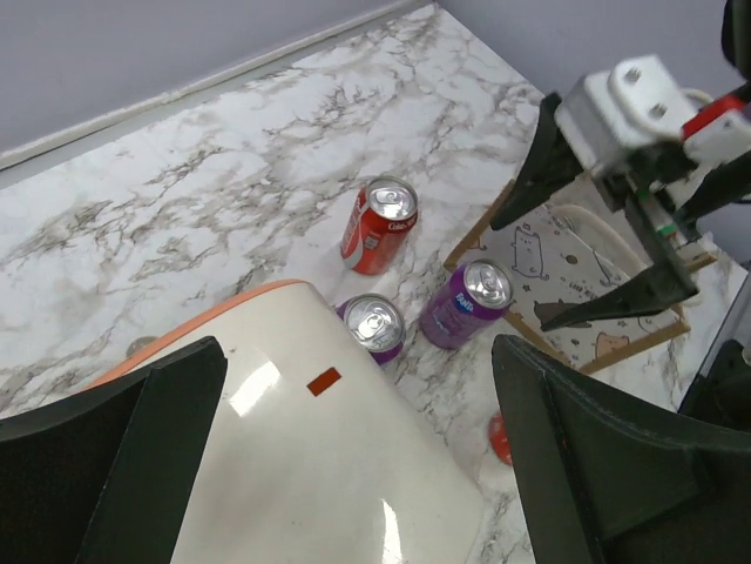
(1) On which side, left or right, of the fingers is the cream tub located at x=317, y=470?
Solution: left
